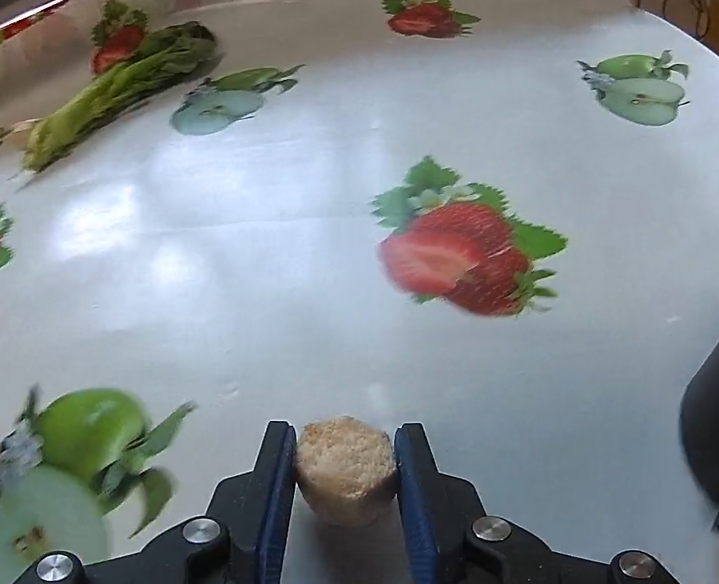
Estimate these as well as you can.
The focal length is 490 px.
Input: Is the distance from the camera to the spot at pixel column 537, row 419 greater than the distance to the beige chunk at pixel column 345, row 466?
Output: yes
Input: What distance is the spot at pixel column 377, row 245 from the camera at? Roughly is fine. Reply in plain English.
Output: Along the camera's viewing axis, the spot at pixel column 377, row 245 is 19cm out.
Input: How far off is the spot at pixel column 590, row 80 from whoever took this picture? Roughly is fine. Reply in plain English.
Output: In this image, the depth of the spot at pixel column 590, row 80 is roughly 28cm.
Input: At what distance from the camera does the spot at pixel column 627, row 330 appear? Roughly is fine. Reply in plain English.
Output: From the lens, the spot at pixel column 627, row 330 is about 15cm away.
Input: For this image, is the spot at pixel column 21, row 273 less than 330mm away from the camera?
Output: yes
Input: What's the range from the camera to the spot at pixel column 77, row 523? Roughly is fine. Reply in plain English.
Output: The spot at pixel column 77, row 523 is at a depth of 12cm.
